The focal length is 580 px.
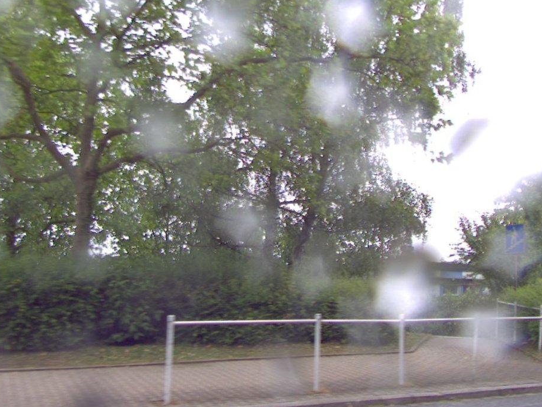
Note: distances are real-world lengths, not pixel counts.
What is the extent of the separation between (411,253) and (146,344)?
95.3 ft

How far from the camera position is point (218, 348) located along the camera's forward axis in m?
10.9

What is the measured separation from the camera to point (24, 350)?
32.3ft

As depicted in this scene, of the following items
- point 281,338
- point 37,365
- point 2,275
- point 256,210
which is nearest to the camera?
point 37,365

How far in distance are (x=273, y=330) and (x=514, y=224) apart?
8.03m

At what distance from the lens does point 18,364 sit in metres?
9.13

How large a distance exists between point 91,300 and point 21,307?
129 centimetres

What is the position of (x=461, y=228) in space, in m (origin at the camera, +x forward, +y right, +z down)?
(19.76, 6.11, 0.82)

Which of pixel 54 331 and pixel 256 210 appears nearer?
pixel 54 331

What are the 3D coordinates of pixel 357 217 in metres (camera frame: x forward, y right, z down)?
(16.03, 2.26, 0.38)

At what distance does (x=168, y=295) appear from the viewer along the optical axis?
453 inches

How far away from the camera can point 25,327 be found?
32.5ft

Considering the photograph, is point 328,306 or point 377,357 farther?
point 328,306

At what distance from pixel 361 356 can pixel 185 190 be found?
972cm

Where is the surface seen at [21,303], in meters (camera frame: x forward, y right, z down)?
(9.87, -4.43, 1.68)

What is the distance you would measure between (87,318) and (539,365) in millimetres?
8043

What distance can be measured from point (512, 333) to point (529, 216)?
8.85ft

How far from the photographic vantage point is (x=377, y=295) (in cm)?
1295

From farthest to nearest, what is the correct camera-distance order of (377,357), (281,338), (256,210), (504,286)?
(256,210), (504,286), (281,338), (377,357)

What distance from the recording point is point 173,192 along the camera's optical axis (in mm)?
17303

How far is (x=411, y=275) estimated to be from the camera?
39325 mm

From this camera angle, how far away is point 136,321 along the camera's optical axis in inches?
432

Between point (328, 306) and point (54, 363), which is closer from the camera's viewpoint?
point (54, 363)
